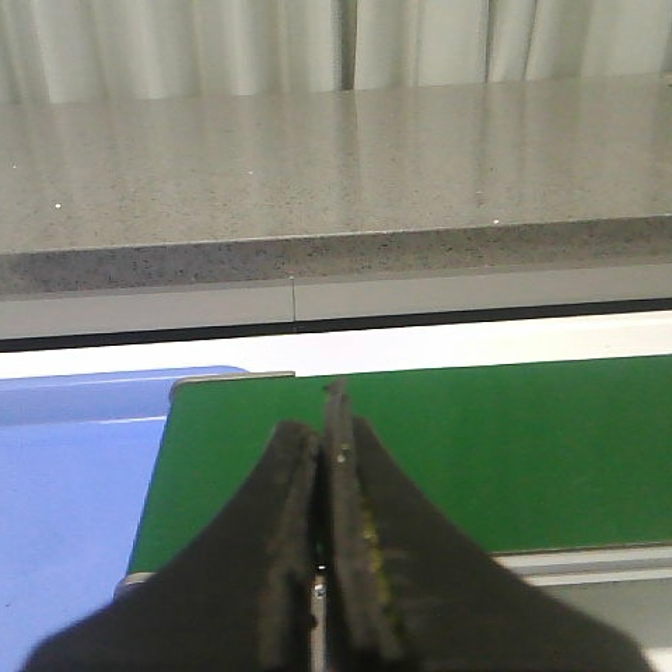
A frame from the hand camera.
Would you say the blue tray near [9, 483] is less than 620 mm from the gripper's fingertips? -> yes
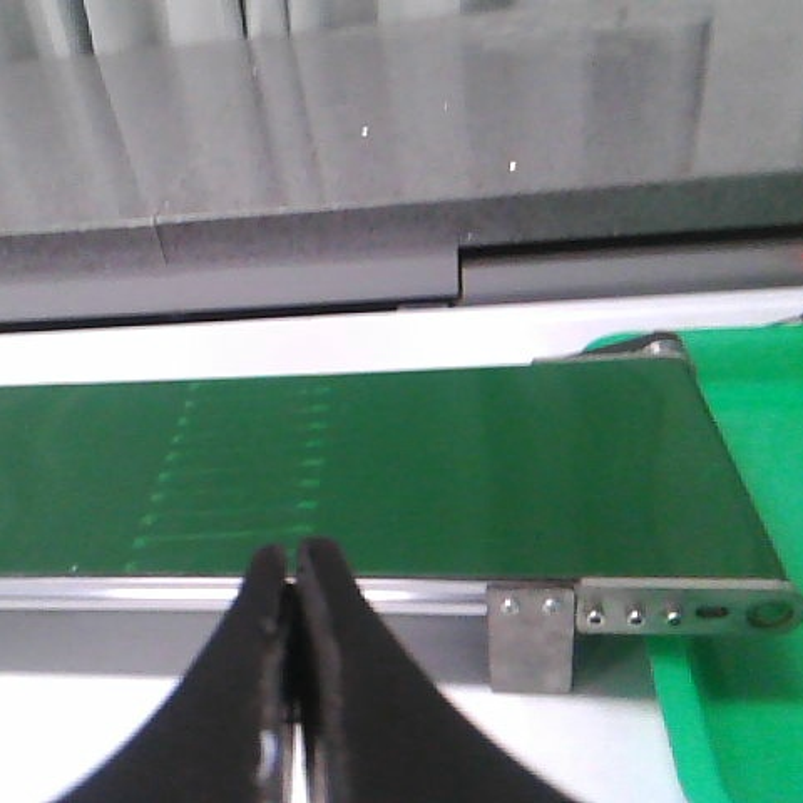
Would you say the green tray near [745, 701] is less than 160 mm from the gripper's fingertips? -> no
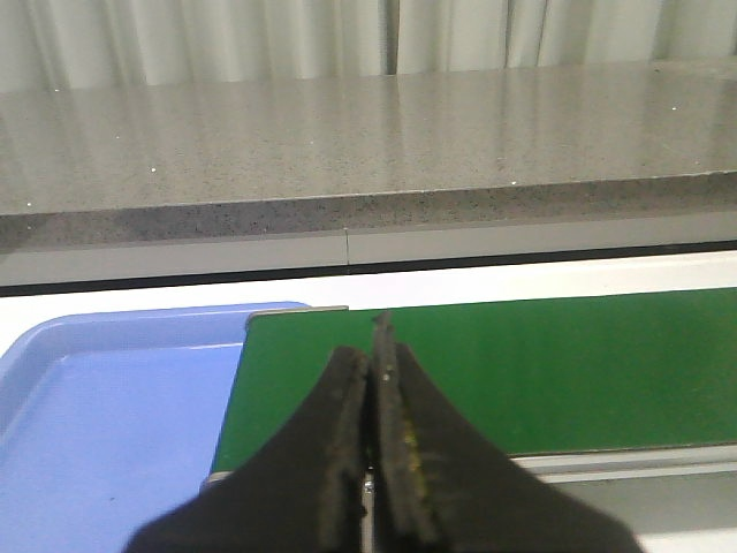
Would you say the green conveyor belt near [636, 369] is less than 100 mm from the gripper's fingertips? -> no
